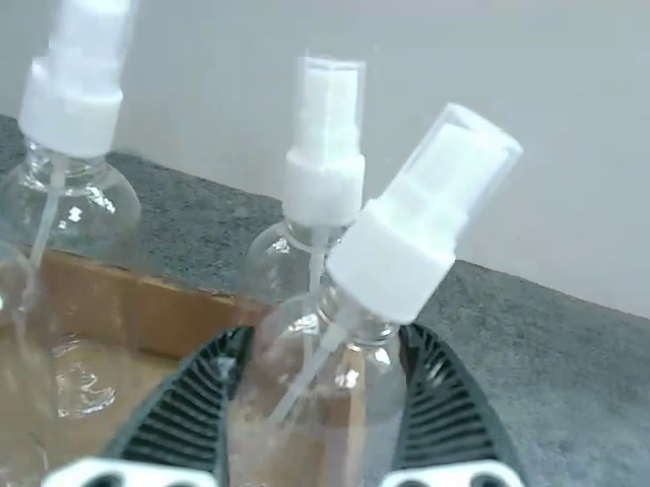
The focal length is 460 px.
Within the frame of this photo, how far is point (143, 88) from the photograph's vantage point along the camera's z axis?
31.6 cm

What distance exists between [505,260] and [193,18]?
271mm

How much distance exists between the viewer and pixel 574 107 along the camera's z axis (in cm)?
28.2

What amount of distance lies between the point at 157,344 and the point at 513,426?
17.6 centimetres

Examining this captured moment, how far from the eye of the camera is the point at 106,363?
0.196m

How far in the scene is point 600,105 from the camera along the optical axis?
0.279 m

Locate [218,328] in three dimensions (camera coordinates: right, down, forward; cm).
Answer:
(-5.1, 3.6, 19.8)

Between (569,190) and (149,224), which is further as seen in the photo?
(569,190)

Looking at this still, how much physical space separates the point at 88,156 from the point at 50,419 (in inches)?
4.25

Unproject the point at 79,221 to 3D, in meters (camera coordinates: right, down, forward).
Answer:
(-0.077, -0.007, 0.139)

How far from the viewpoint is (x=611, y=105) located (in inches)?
10.97

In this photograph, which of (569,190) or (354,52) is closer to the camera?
(354,52)

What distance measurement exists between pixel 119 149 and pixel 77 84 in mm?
245

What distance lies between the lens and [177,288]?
192 mm

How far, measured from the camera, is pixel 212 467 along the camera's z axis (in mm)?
82

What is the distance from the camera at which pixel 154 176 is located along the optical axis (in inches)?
12.83

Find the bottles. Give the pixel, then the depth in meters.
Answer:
(323, 203), 0.129 meters

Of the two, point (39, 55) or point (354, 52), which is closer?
point (354, 52)
